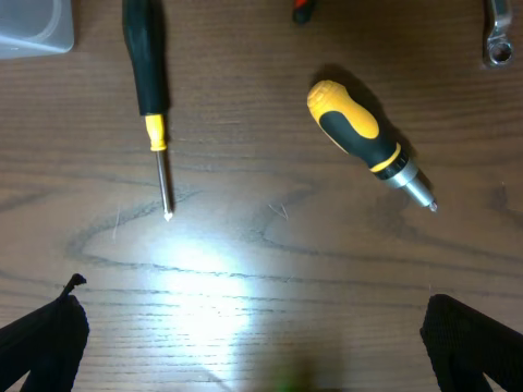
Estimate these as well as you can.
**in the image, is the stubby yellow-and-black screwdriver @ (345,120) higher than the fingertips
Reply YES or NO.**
YES.

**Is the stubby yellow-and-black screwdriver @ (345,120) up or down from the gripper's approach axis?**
Up.

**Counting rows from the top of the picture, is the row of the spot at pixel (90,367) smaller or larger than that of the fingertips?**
Larger.

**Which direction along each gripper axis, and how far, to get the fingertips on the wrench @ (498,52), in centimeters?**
Right: 15.7 centimeters, up: 6.1 centimeters and forward: 17.1 centimeters.

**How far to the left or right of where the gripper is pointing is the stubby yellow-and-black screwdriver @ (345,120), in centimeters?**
Right: 5.6 centimeters.

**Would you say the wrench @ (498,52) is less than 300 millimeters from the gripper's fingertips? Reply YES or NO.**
YES.

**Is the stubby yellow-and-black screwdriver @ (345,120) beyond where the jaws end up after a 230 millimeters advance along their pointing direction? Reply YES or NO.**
NO.

